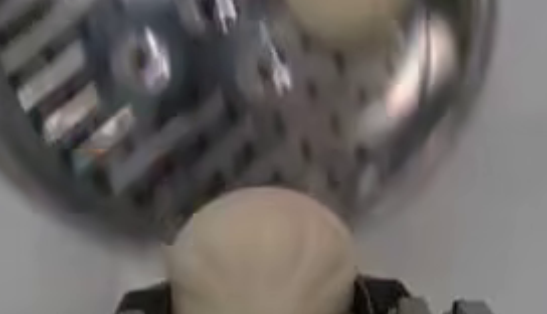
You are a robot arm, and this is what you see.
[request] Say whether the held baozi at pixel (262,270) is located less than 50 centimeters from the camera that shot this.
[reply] yes
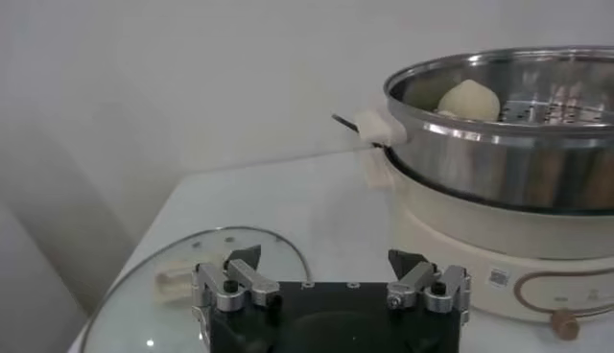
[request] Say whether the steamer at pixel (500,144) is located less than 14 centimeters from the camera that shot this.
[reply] no
